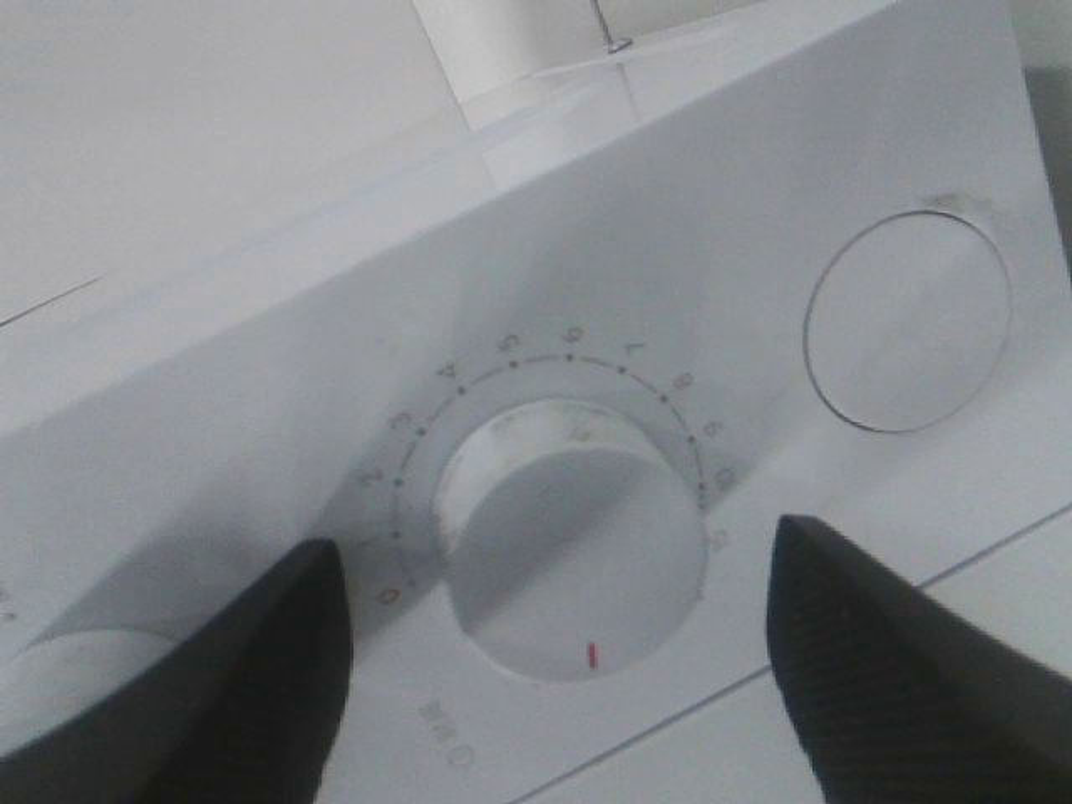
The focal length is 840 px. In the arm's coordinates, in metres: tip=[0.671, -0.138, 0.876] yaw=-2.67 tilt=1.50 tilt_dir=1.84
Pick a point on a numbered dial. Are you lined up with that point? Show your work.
Numbered dial: pixel (570, 536)
Going straight down, the gripper lands at: (630, 558)
Error right in the image ≈ -0.008 m
Error up in the image ≈ 0.005 m
Image right, in the arm's axes = (cos(yaw), sin(yaw)) = (cos(-2.67), sin(-2.67)) = (-0.891, -0.454)
Image up, in the arm's axes = (-sin(yaw), cos(yaw)) = (0.454, -0.891)
Move = error right × image right + error up × image up = -0.008 × (-0.891, -0.454) + 0.005 × (0.454, -0.891) = (0.009, -0.001) m
New position = tip + move = (0.671, -0.138) + (0.009, -0.001) = (0.680, -0.139) m
Length of the move = √(0.009² + (-0.001)²) = 0.009 m
Lined up (within 0.02 m)? 0.009 < 0.02, so yes
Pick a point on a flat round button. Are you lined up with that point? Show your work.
Flat round button: pixel (908, 320)
Going straight down, the gripper lands at: (630, 558)
Error right in the image ≈ -0.017 m (as if seen from straight overhead; perspective puts the point's pixel right of the landing spot)
Error up in the image ≈ -0.015 m (as if seen from straight overhead; perspective puts the point's pixel above the landing spot)
Image right, in the arm's axes = (cos(yaw), sin(yaw)) = (cos(-2.67), sin(-2.67)) = (-0.891, -0.454)
Image up, in the arm's axes = (-sin(yaw), cos(yaw)) = (0.454, -0.891)
Move = error right × image right + error up × image up = -0.017 × (-0.891, -0.454) + (-0.015) × (0.454, -0.891) = (0.008, 0.021) m
New position = tip + move = (0.671, -0.138) + (0.008, 0.021) = (0.679, -0.117) m
Length of the move = √(0.008² + 0.021²) = 0.022 m
Lined up (within 0.02 m)? 0.022 ≥ 0.02, so no
